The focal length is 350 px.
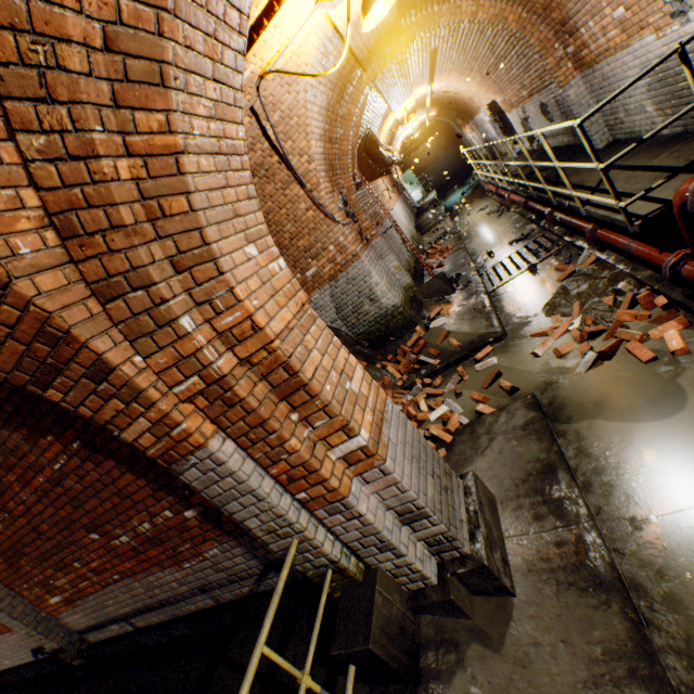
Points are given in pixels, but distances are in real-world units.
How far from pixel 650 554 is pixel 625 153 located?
137 inches

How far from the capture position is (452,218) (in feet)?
54.5

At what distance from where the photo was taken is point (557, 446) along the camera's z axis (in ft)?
10.8

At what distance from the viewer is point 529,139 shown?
34.1ft

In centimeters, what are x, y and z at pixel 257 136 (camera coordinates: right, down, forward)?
(-129, -303, 499)

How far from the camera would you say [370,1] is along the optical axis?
3279 millimetres

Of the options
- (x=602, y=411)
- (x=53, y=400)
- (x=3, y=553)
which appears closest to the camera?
(x=53, y=400)

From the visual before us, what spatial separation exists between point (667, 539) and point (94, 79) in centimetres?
409

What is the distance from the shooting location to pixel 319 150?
5914 millimetres

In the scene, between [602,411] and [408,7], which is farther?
[408,7]

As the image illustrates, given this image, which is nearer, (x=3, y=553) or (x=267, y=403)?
(x=267, y=403)

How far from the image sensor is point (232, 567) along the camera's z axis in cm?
318

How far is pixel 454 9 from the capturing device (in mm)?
5863

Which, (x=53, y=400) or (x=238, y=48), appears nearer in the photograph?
(x=238, y=48)

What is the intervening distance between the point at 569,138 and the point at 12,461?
10940mm

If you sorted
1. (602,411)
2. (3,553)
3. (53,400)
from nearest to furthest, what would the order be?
(53,400) < (602,411) < (3,553)

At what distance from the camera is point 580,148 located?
7.30 meters

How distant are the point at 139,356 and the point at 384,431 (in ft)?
5.36

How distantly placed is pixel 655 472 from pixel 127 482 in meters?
4.19

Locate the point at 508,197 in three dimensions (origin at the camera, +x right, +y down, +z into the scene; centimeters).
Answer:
(480, -445, 1035)

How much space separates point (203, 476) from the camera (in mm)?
2293

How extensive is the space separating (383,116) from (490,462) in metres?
11.6

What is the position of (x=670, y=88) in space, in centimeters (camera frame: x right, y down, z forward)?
(398, -318, 426)
